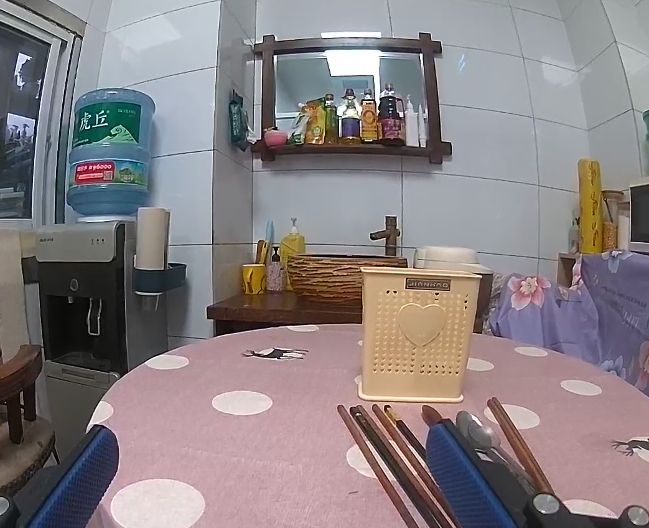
> How far is the surface at <465, 37> from where the picture was taken?
About 54.6 in from the camera.
> Estimate the camera's range to the surface at <425, 279>.
Close to 16.6 in.
> What's the distance to the surface at <86, 486> from the camera position?
Around 2.8 in.
> Given the surface at <172, 342> and the surface at <551, 221>, return the one closer to the camera.
The surface at <172, 342> is the nearer one.
> what is distance of the surface at <49, 390> to the camera
It's about 35.4 in away.
> Find the distance between the surface at <308, 65> and the camera.
Maybe 58.4 in.
